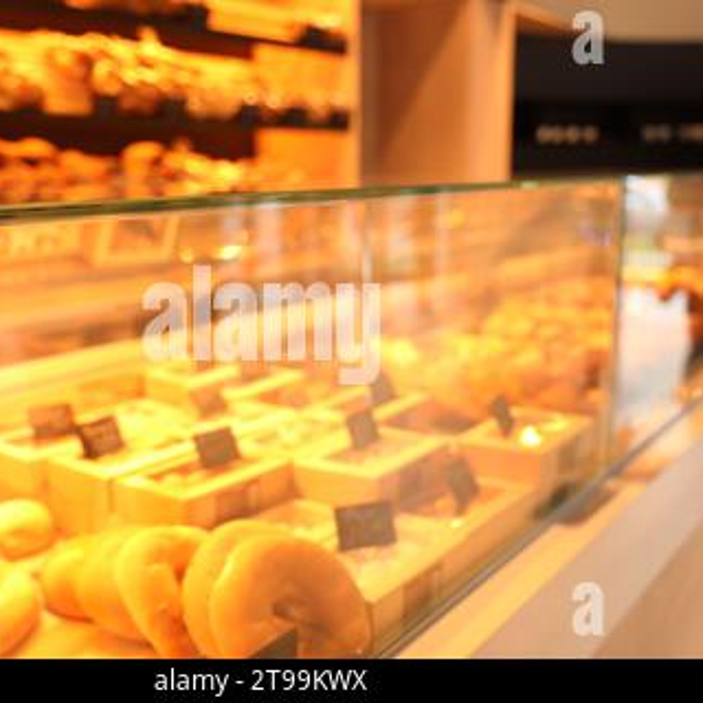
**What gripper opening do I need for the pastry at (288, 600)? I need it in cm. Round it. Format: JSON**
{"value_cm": 12}

